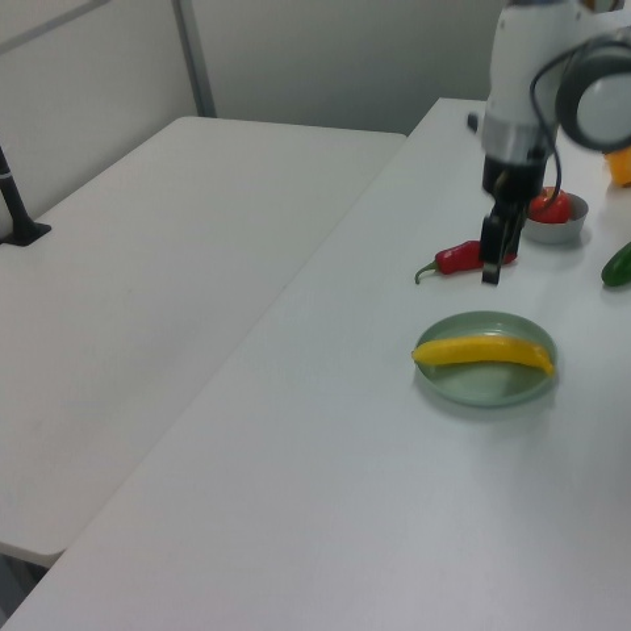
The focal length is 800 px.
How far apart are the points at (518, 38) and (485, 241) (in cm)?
23.6
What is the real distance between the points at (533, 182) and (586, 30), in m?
0.180
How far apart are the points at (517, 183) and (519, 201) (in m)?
0.025
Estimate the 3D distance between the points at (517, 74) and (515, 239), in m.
0.265
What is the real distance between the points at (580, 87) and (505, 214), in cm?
21.5
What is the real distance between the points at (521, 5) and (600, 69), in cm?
12.8
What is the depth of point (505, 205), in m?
0.971
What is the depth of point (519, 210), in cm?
101.7
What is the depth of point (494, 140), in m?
0.929
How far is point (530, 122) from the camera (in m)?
0.902
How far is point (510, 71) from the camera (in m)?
0.876
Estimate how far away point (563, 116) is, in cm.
81.9
